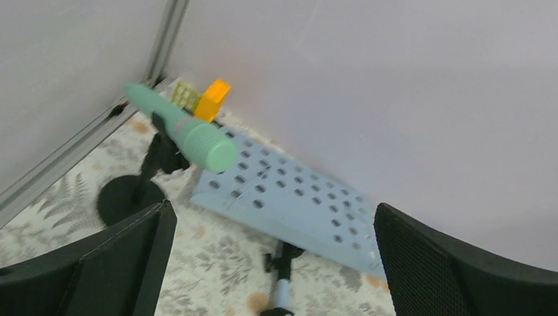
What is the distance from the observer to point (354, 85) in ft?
2.217

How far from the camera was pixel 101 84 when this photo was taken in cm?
59.0

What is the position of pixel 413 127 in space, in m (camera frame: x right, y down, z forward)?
(0.271, -0.061, 0.695)

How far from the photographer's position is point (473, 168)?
28.07 inches

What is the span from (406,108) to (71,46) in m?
0.568

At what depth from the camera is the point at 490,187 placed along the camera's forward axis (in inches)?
28.76

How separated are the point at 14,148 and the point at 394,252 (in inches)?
20.99

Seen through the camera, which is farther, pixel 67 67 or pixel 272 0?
pixel 272 0

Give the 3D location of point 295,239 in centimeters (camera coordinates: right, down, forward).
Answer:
(2.8, 13.9, 58.9)

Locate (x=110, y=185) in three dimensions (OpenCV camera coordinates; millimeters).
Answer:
(-273, 44, 555)

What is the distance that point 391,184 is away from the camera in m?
0.806

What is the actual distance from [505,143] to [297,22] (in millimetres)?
457

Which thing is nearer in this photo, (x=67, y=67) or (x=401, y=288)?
(x=401, y=288)

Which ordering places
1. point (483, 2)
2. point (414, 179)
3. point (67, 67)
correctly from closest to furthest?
point (67, 67) → point (483, 2) → point (414, 179)

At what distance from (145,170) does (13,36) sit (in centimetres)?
20.9

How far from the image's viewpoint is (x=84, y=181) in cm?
55.1

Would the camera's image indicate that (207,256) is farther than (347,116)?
No

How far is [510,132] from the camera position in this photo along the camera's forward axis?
2.105 ft

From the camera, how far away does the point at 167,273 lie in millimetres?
532

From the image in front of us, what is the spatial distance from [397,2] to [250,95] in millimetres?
347

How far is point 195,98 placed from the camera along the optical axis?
67.8cm

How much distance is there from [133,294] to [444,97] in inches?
25.74

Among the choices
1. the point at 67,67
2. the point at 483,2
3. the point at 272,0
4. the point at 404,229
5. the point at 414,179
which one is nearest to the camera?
the point at 404,229
